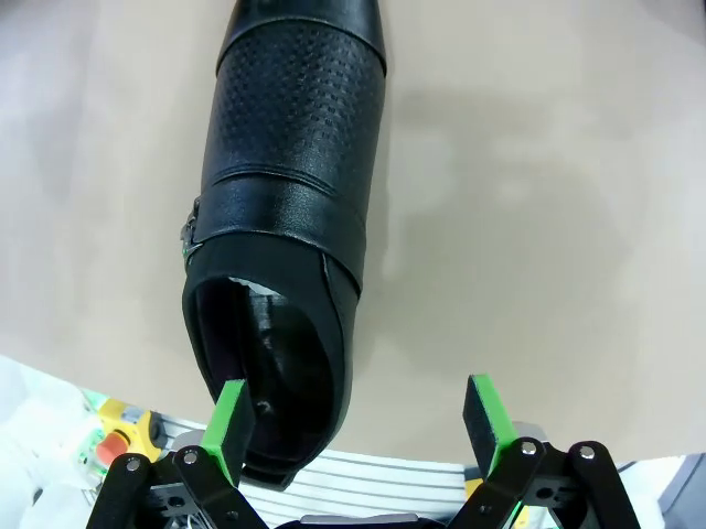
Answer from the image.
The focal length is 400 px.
Between the spot at (75, 19) and the loose shoe located at (291, 211), how far is it in centimetres? About 24.2 centimeters.
Estimate the distance from the camera to the loose shoe located at (291, 211). (in centimetres) About 13.5 centimeters.
Work out how far the spot at (75, 19) is from the camera's viewpoint. (in centimetres) About 18.9 centimeters.
Depth of the spot at (584, 100) from the viewer in centimetres? About 17.6 centimeters.
